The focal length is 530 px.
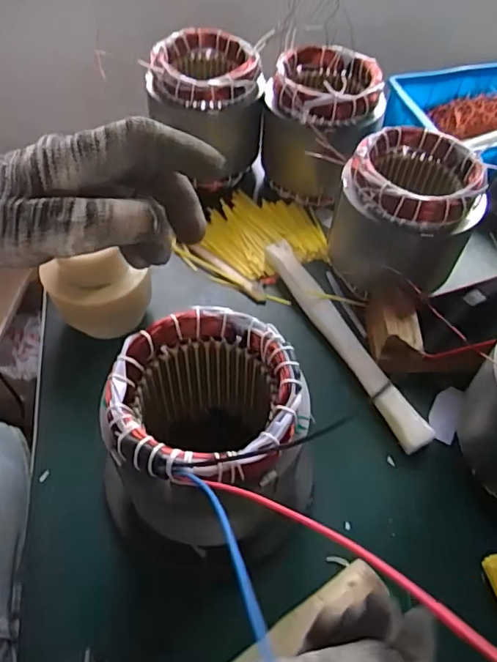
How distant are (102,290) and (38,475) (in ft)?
0.625

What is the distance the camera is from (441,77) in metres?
0.837

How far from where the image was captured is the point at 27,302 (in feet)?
4.120

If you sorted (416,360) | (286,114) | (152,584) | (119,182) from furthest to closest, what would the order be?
(286,114), (416,360), (152,584), (119,182)

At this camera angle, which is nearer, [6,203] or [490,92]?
[6,203]

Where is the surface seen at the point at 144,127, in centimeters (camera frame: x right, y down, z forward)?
(-5.0, -9.7, 25.1)

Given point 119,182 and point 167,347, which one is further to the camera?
point 167,347

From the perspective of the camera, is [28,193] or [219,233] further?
[219,233]

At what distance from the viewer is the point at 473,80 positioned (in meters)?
0.859

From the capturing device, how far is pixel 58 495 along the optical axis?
0.505 metres

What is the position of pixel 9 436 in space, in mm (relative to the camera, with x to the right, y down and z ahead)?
(-274, 121, 604)

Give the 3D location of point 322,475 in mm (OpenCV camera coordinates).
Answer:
(75, 145, 530)

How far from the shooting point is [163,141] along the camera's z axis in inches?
10.05

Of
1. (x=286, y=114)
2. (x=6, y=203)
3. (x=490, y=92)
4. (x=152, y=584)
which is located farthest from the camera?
(x=490, y=92)

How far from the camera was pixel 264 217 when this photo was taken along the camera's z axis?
724 millimetres

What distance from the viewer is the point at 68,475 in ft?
1.674

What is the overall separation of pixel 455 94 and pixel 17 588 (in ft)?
2.983

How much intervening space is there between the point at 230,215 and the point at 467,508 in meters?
0.459

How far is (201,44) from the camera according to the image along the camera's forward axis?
2.370 ft

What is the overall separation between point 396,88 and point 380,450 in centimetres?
56.6

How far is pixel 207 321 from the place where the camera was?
0.417 m

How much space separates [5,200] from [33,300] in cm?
110.8

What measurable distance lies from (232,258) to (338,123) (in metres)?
0.212
